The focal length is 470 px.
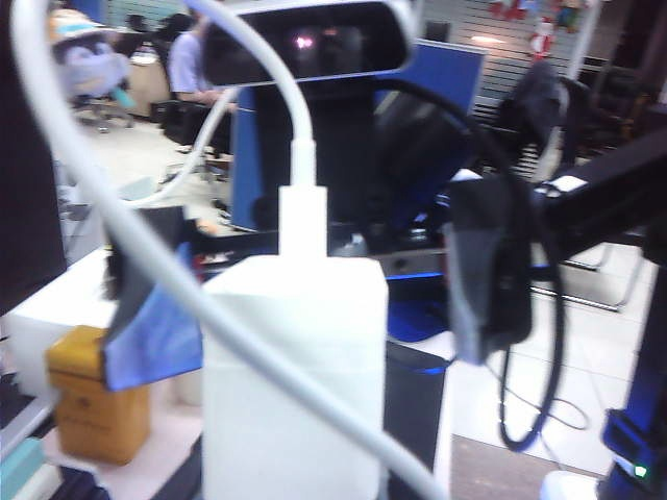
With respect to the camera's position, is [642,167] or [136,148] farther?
[136,148]

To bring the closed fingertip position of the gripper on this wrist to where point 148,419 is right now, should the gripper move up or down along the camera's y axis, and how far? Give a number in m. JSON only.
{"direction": "down", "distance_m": 0.155}

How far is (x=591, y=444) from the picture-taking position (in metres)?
1.582

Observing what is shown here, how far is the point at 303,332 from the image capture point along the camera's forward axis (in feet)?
0.252

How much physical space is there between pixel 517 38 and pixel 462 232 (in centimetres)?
443.0

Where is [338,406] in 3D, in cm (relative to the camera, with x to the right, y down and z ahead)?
(-0.1, 2.6, 7.8)

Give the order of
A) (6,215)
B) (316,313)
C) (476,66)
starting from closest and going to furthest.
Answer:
(316,313) < (6,215) < (476,66)

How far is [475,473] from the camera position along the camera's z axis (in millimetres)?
1405

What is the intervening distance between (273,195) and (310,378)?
0.433 ft

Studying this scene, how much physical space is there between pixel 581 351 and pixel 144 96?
351.0 centimetres

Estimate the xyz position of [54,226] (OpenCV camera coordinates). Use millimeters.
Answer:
(-292, -25, 484)

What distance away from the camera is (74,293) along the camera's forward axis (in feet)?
1.889

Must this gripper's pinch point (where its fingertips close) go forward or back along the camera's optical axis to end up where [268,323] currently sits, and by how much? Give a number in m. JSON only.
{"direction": "back", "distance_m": 0.018}

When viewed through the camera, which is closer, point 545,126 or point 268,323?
point 268,323

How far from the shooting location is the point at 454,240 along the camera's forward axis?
0.176 metres

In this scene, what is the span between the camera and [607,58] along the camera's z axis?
157.79 inches

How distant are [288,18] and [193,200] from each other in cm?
327.2

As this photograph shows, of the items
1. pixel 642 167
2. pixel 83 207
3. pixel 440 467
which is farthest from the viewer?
pixel 83 207

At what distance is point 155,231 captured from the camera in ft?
0.559

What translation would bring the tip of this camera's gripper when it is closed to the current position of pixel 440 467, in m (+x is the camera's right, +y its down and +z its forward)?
(0.125, 0.218, 0.468)

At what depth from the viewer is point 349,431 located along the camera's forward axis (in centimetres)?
7.8

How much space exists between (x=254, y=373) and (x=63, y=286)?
0.602m

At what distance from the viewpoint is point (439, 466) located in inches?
22.22

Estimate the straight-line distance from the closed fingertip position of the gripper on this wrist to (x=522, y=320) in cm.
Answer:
11.8

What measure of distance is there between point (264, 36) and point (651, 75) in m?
4.828

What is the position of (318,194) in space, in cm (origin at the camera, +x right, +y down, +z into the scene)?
(-0.5, -1.2, 9.9)

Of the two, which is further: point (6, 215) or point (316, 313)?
point (6, 215)
